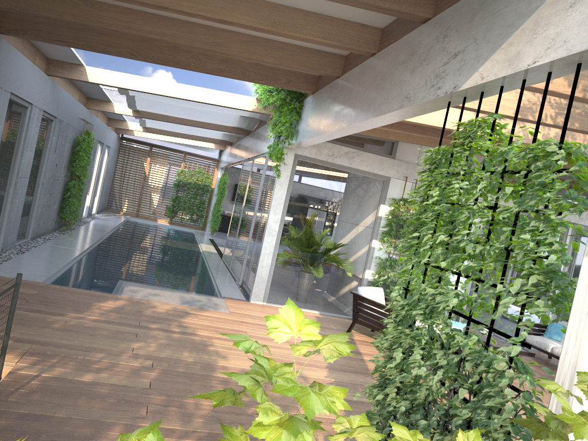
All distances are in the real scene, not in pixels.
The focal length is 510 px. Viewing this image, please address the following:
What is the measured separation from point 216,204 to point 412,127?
13.4m

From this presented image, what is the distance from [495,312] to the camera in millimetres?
2668

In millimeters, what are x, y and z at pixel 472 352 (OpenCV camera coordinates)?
(981, 726, 2794)

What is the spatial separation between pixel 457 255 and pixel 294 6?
3.09 m

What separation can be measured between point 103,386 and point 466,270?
2956 millimetres

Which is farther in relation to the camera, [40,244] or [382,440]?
[40,244]

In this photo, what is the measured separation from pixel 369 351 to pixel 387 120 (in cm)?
367

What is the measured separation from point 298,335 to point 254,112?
8940 mm

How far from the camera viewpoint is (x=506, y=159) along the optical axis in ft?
9.39

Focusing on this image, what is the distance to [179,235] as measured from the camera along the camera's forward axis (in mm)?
18331

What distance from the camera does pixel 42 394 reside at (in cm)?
372

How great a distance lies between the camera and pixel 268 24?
190 inches

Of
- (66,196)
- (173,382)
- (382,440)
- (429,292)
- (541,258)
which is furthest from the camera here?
(66,196)

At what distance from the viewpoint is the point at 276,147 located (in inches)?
339

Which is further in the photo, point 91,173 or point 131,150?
point 131,150

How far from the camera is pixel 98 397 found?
388 cm

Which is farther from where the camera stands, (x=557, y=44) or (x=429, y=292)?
(x=429, y=292)

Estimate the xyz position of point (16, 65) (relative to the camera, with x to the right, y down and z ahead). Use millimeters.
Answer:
(-3892, -2182, 7153)

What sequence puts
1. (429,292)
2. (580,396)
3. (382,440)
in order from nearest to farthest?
(580,396)
(429,292)
(382,440)

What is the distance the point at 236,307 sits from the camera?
318 inches

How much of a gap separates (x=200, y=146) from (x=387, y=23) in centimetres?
1732

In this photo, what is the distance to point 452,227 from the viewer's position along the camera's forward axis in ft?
10.3

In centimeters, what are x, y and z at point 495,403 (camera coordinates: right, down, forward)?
(99, 90, 250)
